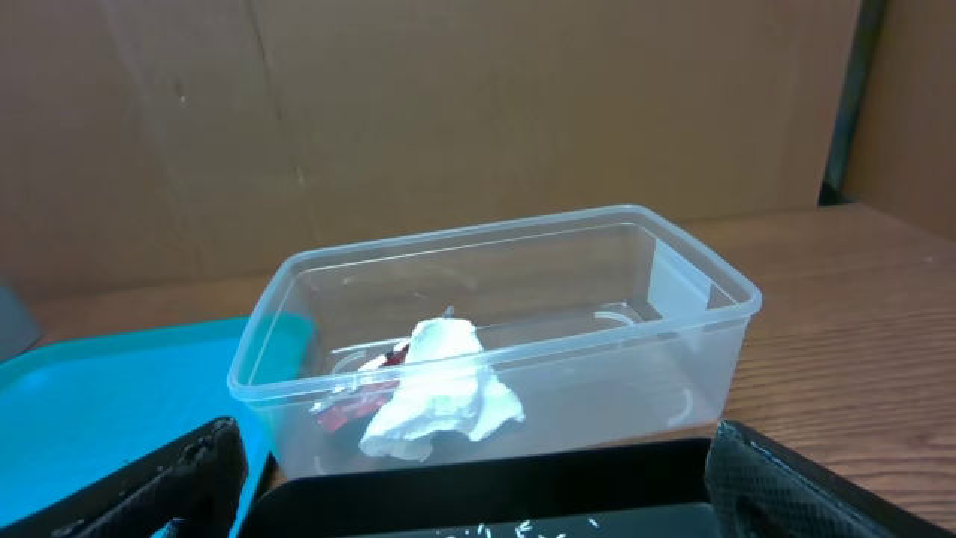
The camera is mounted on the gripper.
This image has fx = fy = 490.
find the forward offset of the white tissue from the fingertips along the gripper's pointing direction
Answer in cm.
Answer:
about 15.5 centimeters
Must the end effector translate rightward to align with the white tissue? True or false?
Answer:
false
